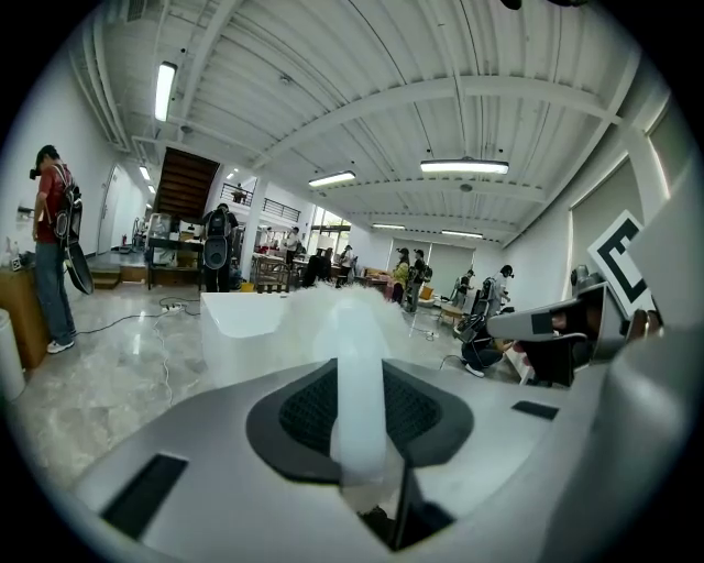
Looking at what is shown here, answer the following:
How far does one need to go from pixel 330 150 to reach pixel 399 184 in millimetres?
1458

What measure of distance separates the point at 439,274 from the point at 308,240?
4770mm

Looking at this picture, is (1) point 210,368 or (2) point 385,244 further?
(2) point 385,244

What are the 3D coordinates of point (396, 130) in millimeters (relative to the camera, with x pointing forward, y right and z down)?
(1687, 580, -1957)

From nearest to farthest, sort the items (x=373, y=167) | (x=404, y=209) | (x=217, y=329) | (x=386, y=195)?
1. (x=217, y=329)
2. (x=373, y=167)
3. (x=386, y=195)
4. (x=404, y=209)

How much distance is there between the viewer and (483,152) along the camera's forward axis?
59.49 inches

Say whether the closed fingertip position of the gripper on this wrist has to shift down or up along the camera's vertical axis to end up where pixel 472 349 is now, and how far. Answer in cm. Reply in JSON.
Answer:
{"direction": "down", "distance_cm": 77.4}

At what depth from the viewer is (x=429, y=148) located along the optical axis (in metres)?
1.866

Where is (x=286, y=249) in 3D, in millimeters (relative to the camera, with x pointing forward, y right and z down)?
(4841, -2009, -947)

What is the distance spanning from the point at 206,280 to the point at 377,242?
4758 millimetres

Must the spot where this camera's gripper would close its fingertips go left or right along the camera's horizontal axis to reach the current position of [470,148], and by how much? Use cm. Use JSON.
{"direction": "right", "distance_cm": 154.4}

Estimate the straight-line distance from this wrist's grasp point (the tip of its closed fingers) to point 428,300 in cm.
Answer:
590.5

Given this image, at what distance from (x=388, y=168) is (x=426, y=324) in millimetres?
3192

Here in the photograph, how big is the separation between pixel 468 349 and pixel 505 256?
4.602 meters

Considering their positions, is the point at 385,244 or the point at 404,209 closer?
the point at 404,209

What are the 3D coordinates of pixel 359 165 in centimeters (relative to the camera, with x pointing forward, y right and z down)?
(271.4, 13.1, -212.5)

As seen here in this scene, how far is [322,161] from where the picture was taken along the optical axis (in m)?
2.739

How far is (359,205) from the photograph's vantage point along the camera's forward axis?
4.731 m

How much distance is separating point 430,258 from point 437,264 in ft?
0.992

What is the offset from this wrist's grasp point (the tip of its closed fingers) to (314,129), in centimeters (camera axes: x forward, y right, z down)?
(162.6, -51.7, -207.7)

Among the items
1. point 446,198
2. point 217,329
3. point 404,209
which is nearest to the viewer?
point 217,329

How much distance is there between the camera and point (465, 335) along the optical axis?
1.691m

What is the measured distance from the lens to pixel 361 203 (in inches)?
183.34

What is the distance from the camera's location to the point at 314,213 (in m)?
5.897

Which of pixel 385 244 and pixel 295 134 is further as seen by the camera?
pixel 385 244

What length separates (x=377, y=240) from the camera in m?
5.433

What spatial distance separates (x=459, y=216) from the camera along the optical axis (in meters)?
3.747
